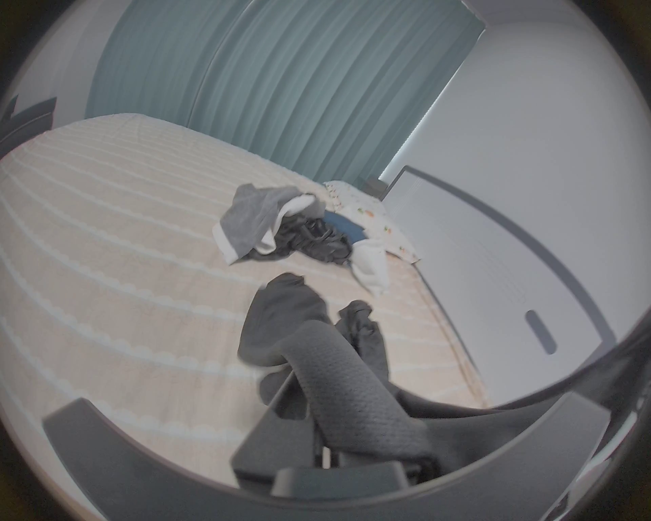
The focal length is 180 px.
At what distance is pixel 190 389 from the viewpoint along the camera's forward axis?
0.137m

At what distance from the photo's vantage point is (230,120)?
106.0cm

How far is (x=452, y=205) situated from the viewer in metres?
0.717

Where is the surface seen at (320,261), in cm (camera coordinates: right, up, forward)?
(-1.2, -0.2, 46.3)

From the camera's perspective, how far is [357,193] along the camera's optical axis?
1.065 metres

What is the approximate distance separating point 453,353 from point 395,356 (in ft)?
1.094

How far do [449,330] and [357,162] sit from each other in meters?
1.460

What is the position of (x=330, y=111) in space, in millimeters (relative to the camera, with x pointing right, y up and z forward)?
(47, 1164, 1118)

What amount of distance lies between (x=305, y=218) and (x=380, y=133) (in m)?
1.413

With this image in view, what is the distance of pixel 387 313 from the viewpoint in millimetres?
446

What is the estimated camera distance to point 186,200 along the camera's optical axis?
342 mm

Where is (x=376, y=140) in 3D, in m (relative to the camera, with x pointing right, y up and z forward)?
(0.447, 1.037, 1.307)

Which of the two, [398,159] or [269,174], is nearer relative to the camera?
[269,174]

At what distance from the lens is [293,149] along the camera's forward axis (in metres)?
1.282

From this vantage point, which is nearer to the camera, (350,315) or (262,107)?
(350,315)

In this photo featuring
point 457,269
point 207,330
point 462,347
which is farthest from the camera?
point 457,269

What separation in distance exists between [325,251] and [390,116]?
1.495m

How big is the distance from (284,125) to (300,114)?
149 mm

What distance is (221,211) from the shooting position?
38.7 centimetres

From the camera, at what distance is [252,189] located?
38.2 centimetres

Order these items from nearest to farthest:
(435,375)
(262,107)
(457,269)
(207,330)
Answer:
(207,330) → (435,375) → (457,269) → (262,107)

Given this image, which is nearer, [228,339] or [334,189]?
[228,339]

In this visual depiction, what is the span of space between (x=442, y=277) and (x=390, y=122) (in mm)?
1352
